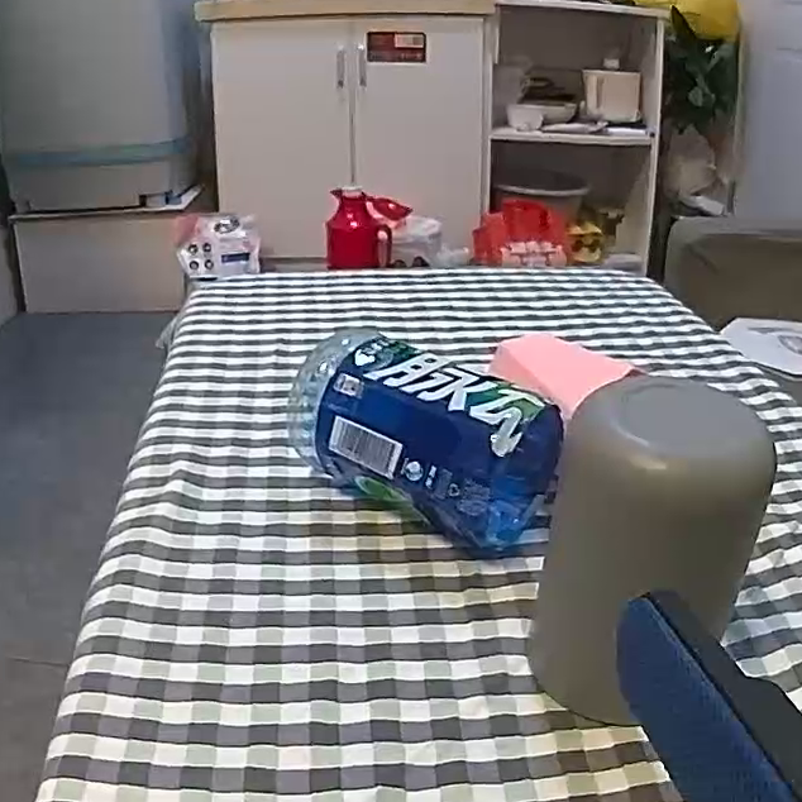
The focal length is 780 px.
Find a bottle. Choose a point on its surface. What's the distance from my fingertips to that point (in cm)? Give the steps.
Where the fingertips would meet: at (297, 577), depth ≈ 13.1 cm
Bottle: at (414, 428), depth ≈ 31.1 cm
Forward = object depth - fingertip depth = 31.1 - 13.1 = 18.0 cm
Right of the fingertips ≈ 4.7 cm
Down from the fingertips ≈ -1.3 cm
Straight-line distance = √(forward² + right² + down²) = √(18.0² + 4.7² + (-1.3)²) = 18.6 cm
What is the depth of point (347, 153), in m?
1.939
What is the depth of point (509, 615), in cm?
28.4
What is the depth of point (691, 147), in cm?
205.3
